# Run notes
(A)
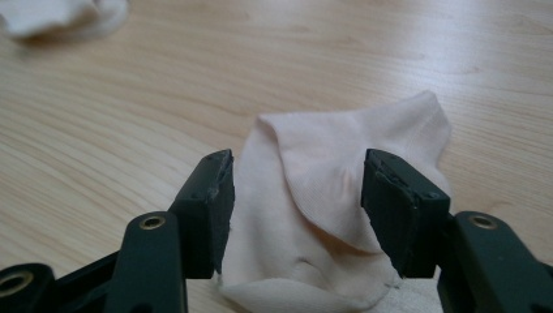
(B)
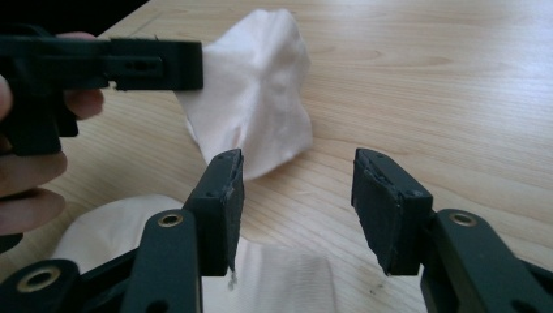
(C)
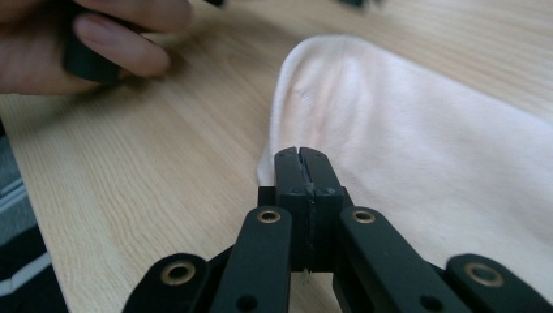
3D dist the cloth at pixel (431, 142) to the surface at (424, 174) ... 1.6 centimeters
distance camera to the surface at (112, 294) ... 10.5 centimeters
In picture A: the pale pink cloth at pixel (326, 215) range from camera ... 10.8 centimeters
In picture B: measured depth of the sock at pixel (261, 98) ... 15.4 centimeters
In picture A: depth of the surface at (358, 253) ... 11.9 centimeters
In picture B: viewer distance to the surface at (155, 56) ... 13.0 centimeters
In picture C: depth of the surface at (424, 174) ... 11.3 centimeters
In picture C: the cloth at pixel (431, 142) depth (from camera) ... 12.0 centimeters
